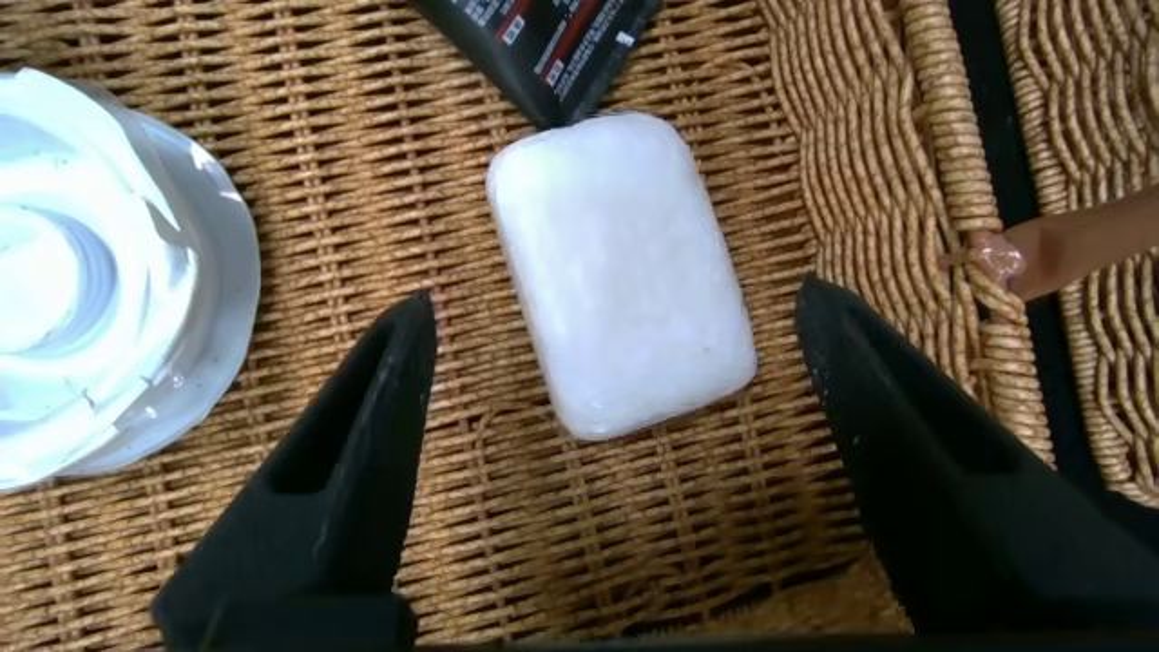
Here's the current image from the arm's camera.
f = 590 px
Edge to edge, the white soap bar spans 2.3 inches.
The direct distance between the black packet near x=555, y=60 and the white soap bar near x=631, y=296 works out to 2.9 inches.
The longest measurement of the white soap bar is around 3.3 inches.
